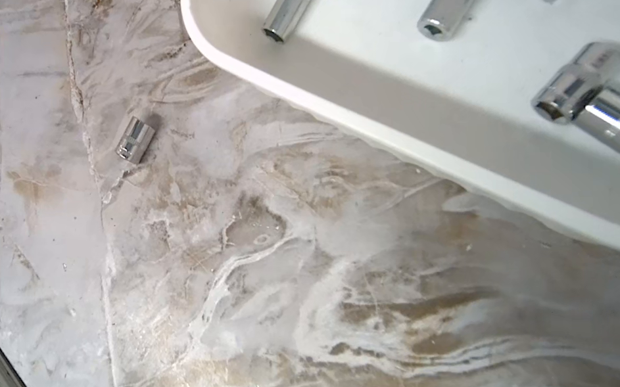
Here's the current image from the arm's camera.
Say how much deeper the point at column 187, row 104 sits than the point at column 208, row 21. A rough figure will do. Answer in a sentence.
The point at column 187, row 104 is 6 cm farther back.

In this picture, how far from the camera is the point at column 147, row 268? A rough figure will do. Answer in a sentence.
It's about 27 cm away.

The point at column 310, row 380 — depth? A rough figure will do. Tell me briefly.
Estimated at 23 cm.

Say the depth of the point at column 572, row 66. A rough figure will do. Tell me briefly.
Close to 23 cm.

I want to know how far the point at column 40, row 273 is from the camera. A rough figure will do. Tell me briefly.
28 cm.

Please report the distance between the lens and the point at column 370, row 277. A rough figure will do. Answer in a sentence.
The point at column 370, row 277 sits about 24 cm away.

